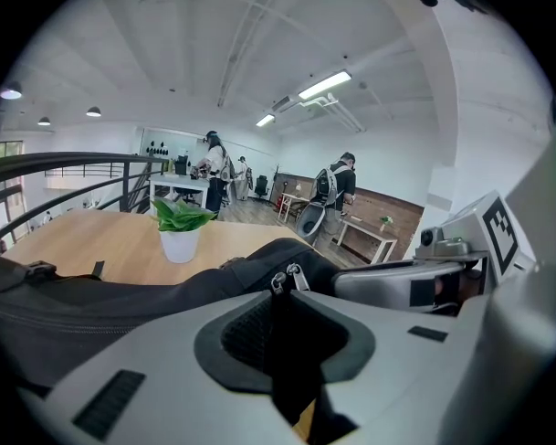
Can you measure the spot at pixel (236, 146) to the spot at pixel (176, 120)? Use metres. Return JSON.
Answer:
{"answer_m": 2.647}
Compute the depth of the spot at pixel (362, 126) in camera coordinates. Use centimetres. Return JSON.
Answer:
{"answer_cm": 243.0}
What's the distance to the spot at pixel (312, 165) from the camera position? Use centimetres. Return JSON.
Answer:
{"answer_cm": 387.5}
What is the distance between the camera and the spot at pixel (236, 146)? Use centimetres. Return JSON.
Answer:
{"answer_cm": 493.9}
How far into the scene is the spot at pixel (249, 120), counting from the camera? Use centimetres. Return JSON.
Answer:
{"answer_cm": 468.7}
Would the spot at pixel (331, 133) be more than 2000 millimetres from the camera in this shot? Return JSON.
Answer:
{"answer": true}
